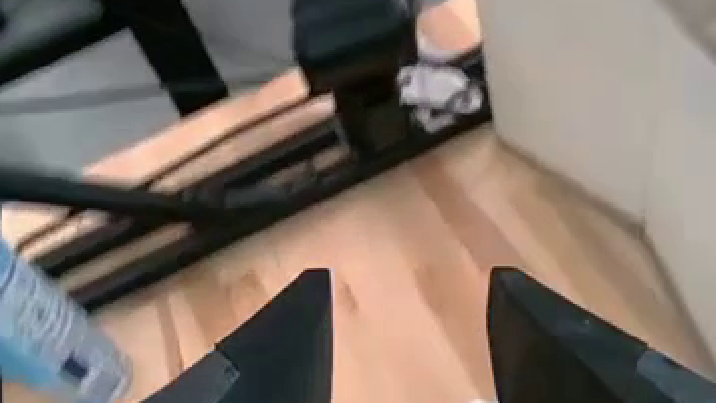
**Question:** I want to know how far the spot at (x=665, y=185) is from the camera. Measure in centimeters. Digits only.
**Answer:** 36.3

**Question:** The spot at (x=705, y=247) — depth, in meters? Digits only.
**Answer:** 0.337

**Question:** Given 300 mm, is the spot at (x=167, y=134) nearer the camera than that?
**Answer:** No.

